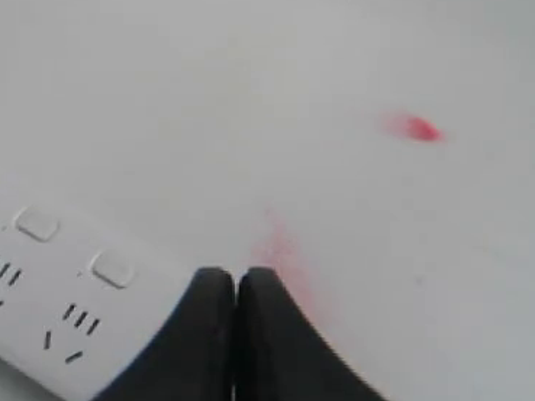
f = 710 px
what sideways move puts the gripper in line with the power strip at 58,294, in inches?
Left by 3 inches
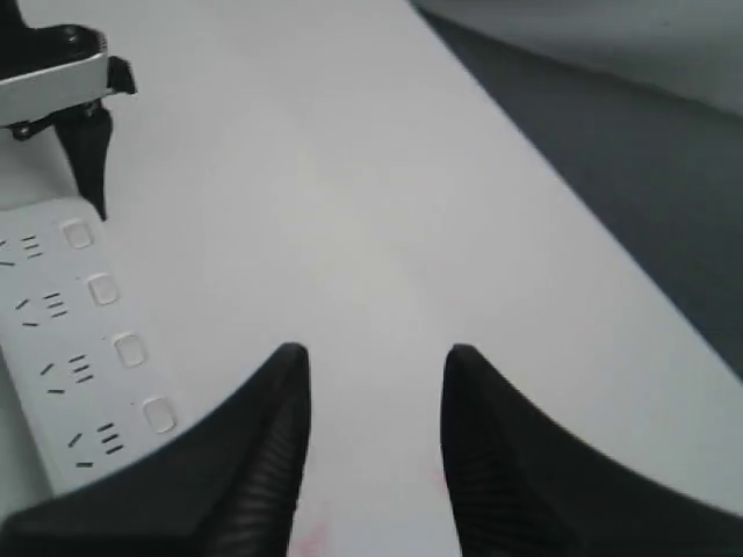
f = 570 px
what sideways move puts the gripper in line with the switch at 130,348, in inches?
Left by 5 inches
